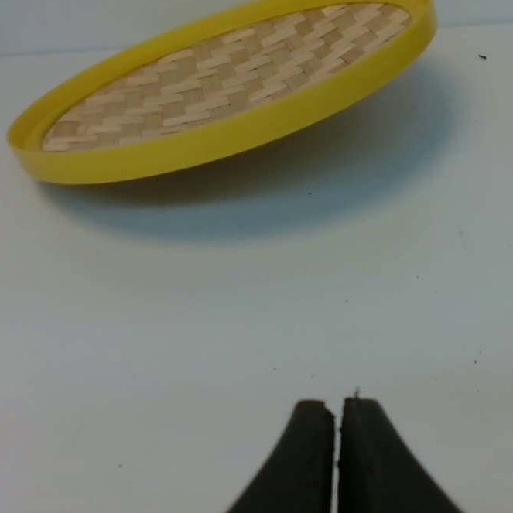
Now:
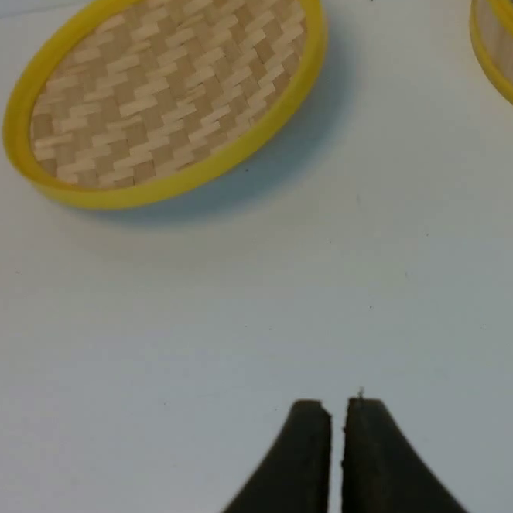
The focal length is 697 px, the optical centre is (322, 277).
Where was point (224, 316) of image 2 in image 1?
[246, 353]
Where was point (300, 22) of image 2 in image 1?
[401, 23]
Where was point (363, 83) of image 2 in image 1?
[470, 125]
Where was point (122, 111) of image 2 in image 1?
[166, 122]
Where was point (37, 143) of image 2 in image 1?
[52, 140]
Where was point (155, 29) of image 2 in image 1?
[225, 61]
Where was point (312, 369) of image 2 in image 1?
hidden
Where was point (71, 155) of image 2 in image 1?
[88, 150]
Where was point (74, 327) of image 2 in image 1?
[24, 348]
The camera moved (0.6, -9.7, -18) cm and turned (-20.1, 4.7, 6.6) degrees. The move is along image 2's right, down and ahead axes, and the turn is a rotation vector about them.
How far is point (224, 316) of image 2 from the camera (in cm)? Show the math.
Match in image 1: (246, 353)
Lens distortion: small
Without the rotation = (246, 353) rotated by (20.1, -4.7, -6.6) degrees = (180, 117)
Parallax in y = 117 - 316 = -199 px
Pixels from centre = 117 - 277 = -160 px
Depth = (focal length * move down - pixels from centre * move ahead) / parallax = (697 * (-9.7) - (-160) * (-18)) / (-199) = (-6760.9 - 2880) / (-199) = -9640.9 / (-199) = 48.4 cm
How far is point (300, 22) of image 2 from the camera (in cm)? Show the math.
Match in image 1: (401, 23)
Lens distortion: small
Without the rotation = (401, 23) rotated by (20.1, -4.7, -6.6) degrees = (302, -314)
Parallax in y = -314 - 22 = -336 px
Pixels from centre = -314 - 277 = -591 px
Depth = (focal length * move down - pixels from centre * move ahead) / parallax = (697 * (-9.7) - (-591) * (-18)) / (-336) = (-6760.9 - 10638) / (-336) = -17398.9 / (-336) = 51.8 cm
